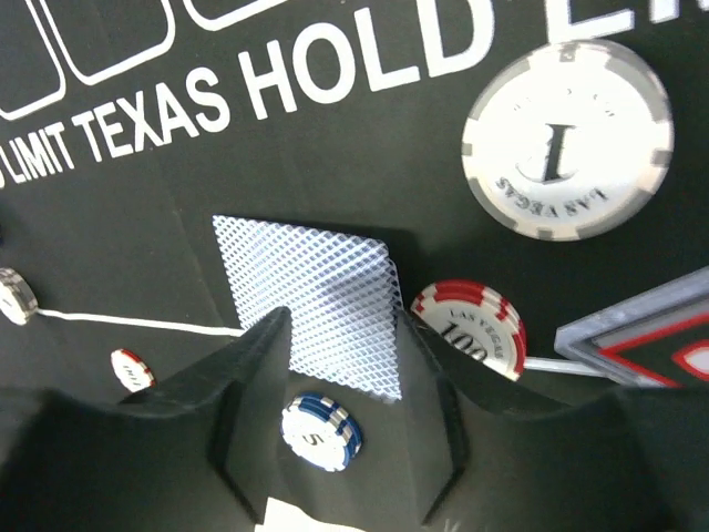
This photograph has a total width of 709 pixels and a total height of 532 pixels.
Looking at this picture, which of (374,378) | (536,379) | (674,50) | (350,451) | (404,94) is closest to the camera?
(674,50)

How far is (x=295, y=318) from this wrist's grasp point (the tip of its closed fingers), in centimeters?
4.1

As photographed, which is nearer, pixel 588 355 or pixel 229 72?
pixel 588 355

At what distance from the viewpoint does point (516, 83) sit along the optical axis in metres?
0.089

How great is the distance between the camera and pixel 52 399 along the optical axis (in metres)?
0.037

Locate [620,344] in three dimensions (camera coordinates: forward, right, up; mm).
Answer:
(116, 72, -21)

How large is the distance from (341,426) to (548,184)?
0.478ft

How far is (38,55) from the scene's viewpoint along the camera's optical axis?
195 millimetres

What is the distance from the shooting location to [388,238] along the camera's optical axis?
14.8cm

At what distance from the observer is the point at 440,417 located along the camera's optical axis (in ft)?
0.287

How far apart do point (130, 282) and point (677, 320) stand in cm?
24.7

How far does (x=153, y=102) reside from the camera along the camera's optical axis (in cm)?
17.3

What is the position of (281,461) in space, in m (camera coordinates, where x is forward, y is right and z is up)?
(0.250, -0.040, -0.113)

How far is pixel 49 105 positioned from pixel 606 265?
0.803 ft

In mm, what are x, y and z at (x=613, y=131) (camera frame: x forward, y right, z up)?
(84, 51, 26)

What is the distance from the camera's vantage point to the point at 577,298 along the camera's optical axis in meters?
0.125

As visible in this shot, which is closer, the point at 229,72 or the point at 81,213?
the point at 229,72

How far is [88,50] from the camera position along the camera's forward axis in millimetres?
177

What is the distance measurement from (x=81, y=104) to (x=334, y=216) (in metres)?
0.135

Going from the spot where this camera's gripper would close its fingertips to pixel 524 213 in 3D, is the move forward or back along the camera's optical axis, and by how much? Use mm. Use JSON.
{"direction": "back", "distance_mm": 50}

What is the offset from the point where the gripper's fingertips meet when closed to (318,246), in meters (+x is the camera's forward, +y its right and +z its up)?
(0.011, -0.009, 0.025)

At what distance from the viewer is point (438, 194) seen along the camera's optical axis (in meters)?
0.132

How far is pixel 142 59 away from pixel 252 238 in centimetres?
8.0

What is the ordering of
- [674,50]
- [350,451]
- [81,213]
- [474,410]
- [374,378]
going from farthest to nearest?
[81,213], [350,451], [374,378], [674,50], [474,410]

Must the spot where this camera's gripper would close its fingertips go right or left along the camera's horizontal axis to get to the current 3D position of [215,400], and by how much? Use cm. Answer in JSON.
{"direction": "left", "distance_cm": 2.0}

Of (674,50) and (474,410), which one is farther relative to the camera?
(674,50)

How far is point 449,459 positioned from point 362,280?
82mm
